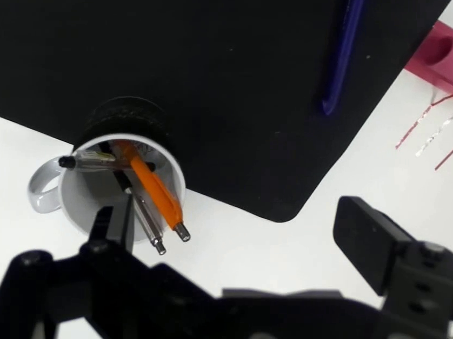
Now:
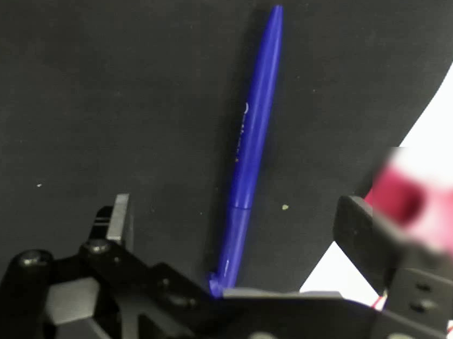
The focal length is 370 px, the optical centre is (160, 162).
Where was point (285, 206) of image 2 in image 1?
[368, 56]
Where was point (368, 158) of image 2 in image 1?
[420, 24]
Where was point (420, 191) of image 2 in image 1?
[451, 40]
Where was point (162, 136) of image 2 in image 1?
[299, 16]
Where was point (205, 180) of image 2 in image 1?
[321, 42]
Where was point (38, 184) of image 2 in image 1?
[229, 49]
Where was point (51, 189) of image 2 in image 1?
[236, 52]
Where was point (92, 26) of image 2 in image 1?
out of view
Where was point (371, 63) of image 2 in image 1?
out of view
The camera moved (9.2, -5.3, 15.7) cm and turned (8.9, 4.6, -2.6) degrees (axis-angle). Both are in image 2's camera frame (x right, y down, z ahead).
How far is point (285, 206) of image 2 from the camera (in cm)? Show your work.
Match in image 1: (368, 56)
Lens distortion: small
Corrected for the turn = (368, 56) rotated by (-8.9, -4.6, 2.6) degrees = (328, 127)
Shift in y = 127 - 206 = -79 px
Pixels from centre = 127 - 162 = -35 px
Depth = (focal length * move down - pixels from centre * move ahead) / shift = (370 * (-5.3) - (-35) * 15.7) / (-79) = (-1961 - (-549.5)) / (-79) = -1411.5 / (-79) = 17.9 cm
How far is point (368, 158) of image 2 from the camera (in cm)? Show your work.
Match in image 1: (420, 24)
Lens distortion: small
Corrected for the turn = (420, 24) rotated by (-8.9, -4.6, 2.6) degrees = (373, 101)
Shift in y = 101 - 158 = -57 px
Pixels from centre = 101 - 162 = -61 px
Depth = (focal length * move down - pixels from centre * move ahead) / shift = (370 * (-5.3) - (-61) * 15.7) / (-57) = (-1961 - (-957.7)) / (-57) = -1003.3 / (-57) = 17.6 cm
